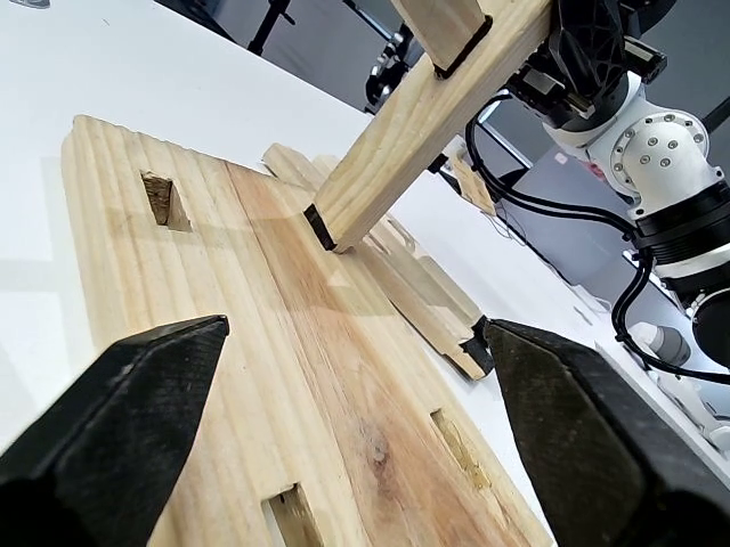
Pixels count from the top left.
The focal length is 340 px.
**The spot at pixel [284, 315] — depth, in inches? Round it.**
~6 inches

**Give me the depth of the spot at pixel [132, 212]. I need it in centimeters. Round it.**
~14 centimeters

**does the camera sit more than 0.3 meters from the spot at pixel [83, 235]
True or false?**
False

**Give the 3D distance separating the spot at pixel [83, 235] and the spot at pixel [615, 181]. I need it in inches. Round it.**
~14 inches

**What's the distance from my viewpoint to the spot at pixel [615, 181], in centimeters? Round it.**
~28 centimeters

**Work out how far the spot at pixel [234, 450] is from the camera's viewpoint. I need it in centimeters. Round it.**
~10 centimeters

